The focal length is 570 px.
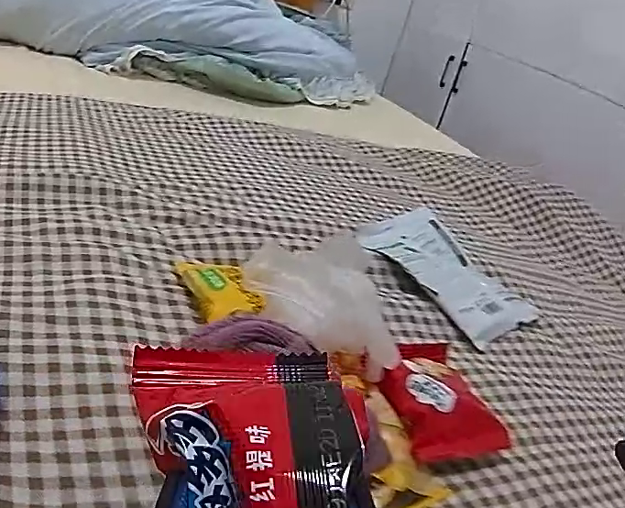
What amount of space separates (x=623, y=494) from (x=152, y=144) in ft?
1.853

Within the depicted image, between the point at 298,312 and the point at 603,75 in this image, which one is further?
the point at 603,75

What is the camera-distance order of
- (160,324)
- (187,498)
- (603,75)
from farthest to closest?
(603,75) > (160,324) > (187,498)

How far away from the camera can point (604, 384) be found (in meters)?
0.436

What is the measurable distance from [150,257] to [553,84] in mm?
1466

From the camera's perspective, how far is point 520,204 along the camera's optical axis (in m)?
0.774

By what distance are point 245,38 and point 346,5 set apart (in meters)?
1.133

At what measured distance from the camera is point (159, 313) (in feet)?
1.054

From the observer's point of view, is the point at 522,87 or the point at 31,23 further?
the point at 522,87

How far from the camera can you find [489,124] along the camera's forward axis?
1721 mm

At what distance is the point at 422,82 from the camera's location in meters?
2.039

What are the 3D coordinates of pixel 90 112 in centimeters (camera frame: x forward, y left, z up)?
(65.7, 27.2, 18.6)

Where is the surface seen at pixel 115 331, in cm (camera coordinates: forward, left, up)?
(28.9, 10.6, -4.0)

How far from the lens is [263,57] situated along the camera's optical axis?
103.3 cm

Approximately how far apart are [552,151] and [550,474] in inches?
53.98

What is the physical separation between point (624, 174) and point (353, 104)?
0.702 m

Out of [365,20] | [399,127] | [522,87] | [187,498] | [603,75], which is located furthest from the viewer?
[365,20]

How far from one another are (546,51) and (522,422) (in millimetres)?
1478

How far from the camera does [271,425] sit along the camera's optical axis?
0.118 m

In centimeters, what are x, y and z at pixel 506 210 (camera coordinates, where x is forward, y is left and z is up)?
(77.0, -27.5, 6.8)

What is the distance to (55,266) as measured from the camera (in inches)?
13.01

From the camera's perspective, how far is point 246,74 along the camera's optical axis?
993mm
